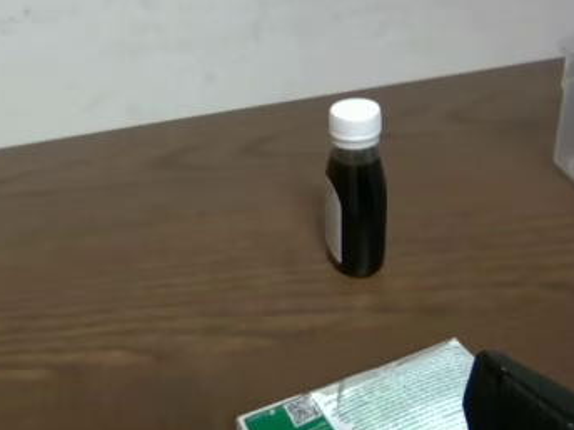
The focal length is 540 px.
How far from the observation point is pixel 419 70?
24.74 inches

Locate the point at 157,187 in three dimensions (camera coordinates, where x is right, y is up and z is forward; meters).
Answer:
(-0.119, 0.025, 0.484)

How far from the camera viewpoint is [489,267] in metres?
0.376

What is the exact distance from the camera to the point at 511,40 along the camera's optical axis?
630mm

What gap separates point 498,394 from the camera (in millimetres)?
93

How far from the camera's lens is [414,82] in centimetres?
63.4

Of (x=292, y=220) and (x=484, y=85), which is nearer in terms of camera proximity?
(x=292, y=220)

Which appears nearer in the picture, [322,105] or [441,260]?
[441,260]

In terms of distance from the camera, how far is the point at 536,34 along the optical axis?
632 millimetres

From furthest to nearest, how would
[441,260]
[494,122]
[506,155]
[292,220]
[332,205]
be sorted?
[494,122]
[506,155]
[292,220]
[441,260]
[332,205]

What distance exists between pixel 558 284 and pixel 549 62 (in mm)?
382

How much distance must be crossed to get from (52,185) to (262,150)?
0.208 metres

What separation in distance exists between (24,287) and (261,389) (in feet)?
0.652

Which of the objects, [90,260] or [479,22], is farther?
[479,22]

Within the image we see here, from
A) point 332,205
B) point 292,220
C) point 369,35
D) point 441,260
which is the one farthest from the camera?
point 369,35

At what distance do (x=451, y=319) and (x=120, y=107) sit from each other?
409 mm

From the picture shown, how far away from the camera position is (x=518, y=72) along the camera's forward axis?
0.637 m

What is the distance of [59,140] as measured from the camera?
1.910 ft

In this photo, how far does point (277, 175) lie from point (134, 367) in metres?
0.229

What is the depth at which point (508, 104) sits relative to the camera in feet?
1.878

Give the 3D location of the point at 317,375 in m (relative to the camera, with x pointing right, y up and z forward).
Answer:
(0.015, -0.088, 0.309)

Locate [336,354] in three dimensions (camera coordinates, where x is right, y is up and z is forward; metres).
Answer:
(0.026, -0.079, 0.321)

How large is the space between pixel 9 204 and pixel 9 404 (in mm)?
239
